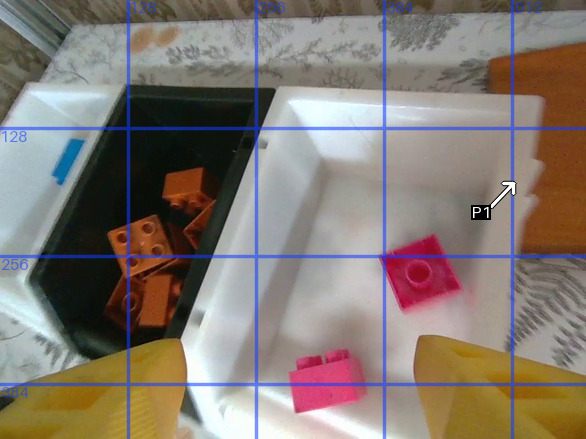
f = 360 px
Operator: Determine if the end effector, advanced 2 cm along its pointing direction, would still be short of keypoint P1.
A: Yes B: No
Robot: A
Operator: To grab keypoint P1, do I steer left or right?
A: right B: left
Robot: A
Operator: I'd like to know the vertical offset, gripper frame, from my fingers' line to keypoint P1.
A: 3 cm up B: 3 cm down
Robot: A
